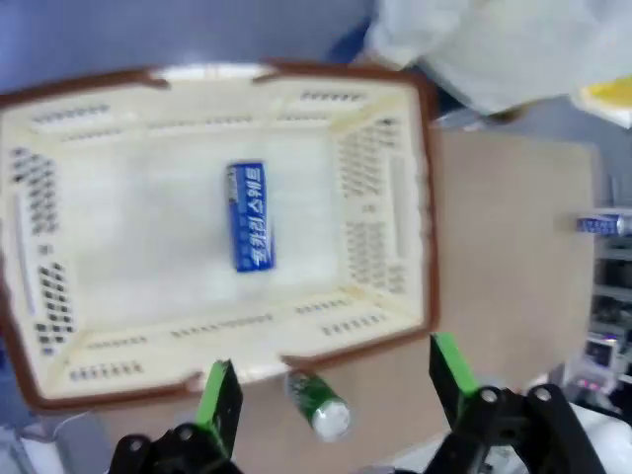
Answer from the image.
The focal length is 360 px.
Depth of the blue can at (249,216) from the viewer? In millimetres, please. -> about 421 millimeters
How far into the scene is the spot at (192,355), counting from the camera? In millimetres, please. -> about 311 millimeters
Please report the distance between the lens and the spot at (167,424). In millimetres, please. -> about 436 millimeters
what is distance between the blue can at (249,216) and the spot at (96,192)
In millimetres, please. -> about 200 millimeters
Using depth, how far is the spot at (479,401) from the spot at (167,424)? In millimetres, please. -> about 484 millimeters
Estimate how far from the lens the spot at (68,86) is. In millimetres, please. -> about 203 millimeters
